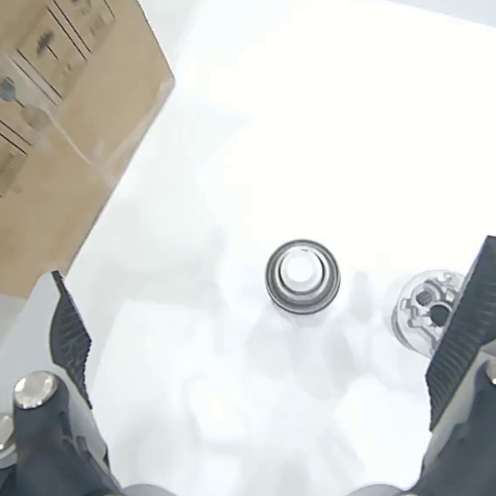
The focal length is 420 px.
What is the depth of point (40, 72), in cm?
24.6
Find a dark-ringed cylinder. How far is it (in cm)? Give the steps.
Position in the image: (302, 275)
Edge pixels: (302, 240), (302, 315)
Size in pixels = 315 - 240 = 75 px
Real size ≈ 4.3 cm
Depth = focal length * real size / size in pixels = 420 * 4.3 / 75 = 24.1 cm
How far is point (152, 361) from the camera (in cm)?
32.4
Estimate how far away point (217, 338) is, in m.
0.32
